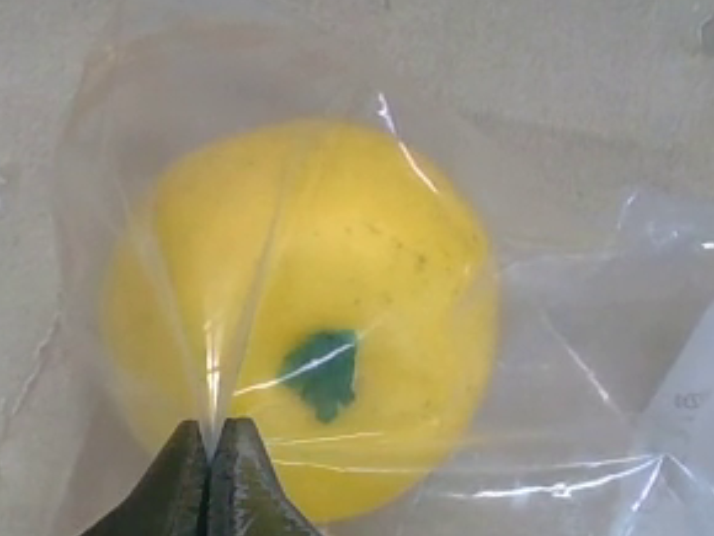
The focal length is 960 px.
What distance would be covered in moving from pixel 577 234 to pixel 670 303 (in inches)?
1.34

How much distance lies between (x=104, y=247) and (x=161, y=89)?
0.041 metres

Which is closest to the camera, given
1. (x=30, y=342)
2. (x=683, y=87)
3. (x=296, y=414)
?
(x=296, y=414)

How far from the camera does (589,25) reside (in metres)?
0.276

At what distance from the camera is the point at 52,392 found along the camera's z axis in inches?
8.48

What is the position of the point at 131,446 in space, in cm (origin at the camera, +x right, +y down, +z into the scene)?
(-5.3, 4.2, 22.0)

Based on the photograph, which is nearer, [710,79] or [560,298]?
[560,298]

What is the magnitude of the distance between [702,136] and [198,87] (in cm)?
14.7

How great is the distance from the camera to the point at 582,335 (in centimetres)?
26.3

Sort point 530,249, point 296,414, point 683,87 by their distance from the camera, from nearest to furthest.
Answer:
point 296,414 < point 530,249 < point 683,87

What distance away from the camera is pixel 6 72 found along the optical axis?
8.66 inches

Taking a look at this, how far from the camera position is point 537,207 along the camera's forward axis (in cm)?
26.4

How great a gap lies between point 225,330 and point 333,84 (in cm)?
10.2

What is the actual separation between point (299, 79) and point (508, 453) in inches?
4.32

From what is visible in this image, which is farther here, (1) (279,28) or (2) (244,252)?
(1) (279,28)

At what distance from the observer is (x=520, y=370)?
10.04 inches

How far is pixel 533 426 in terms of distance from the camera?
0.831 feet

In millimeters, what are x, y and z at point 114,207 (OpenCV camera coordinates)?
(-58, -14, 223)

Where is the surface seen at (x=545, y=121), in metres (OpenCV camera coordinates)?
(0.051, -0.040, 0.268)

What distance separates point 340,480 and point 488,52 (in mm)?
136

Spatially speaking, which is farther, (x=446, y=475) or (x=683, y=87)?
(x=683, y=87)

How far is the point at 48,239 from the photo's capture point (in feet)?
0.718

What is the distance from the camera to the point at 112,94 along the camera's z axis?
22.7cm
